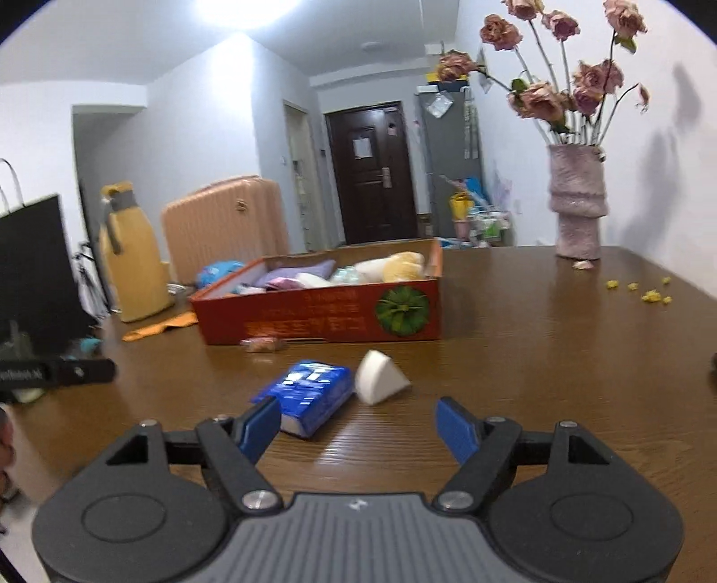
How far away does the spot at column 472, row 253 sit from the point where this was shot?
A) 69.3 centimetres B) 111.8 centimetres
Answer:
A) 69.3 centimetres
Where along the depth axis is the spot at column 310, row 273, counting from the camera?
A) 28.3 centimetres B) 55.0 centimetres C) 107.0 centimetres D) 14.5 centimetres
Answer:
B) 55.0 centimetres
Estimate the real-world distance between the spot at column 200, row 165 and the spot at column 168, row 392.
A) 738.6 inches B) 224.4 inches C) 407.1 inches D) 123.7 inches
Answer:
D) 123.7 inches
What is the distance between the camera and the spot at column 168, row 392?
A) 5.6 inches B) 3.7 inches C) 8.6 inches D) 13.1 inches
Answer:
D) 13.1 inches
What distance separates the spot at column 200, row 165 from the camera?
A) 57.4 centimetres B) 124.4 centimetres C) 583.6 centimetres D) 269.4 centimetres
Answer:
D) 269.4 centimetres
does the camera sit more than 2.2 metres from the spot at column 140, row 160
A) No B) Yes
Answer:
B) Yes
